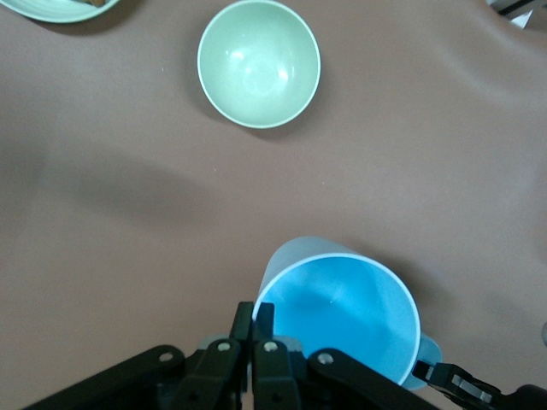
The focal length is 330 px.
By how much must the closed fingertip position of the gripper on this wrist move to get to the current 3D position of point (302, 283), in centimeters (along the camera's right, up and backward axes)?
(2.9, 1.2, -6.1)

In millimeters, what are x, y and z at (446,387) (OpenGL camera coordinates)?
(172, -180, -331)

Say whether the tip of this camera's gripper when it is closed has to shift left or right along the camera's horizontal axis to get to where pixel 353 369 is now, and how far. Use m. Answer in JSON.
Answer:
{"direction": "right", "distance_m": 0.035}

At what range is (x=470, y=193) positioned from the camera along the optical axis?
1.544 feet

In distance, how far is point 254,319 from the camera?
0.143 metres

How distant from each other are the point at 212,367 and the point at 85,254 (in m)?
0.399

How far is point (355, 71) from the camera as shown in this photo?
0.425 meters

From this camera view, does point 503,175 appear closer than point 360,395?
No

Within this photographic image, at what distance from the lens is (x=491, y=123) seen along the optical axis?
1.497 ft

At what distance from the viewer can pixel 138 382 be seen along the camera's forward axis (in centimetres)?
9.8

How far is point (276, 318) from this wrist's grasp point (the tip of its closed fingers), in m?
0.051

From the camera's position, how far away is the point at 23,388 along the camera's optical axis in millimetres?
448

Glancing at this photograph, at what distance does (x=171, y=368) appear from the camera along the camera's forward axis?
0.106m

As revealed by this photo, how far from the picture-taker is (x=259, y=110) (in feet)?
1.307

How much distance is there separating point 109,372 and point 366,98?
0.420 meters

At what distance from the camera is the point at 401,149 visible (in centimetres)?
44.9

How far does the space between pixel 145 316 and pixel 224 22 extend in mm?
382

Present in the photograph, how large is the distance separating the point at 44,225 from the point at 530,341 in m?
0.733

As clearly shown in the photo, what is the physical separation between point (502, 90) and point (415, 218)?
0.209 m

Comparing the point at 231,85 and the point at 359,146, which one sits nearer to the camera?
the point at 231,85

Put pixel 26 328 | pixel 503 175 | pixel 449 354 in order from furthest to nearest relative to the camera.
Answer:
pixel 449 354 → pixel 503 175 → pixel 26 328

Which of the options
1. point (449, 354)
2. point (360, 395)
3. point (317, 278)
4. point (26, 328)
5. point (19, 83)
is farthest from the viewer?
point (449, 354)

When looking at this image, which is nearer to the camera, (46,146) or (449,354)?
(46,146)

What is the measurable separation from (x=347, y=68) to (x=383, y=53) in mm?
51

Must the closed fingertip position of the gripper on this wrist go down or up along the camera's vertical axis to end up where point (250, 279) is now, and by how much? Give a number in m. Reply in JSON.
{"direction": "down", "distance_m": 0.036}

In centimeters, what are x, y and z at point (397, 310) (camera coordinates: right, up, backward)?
(6.0, -5.1, -16.5)

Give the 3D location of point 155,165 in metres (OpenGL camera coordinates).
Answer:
(-0.152, 0.055, -0.419)
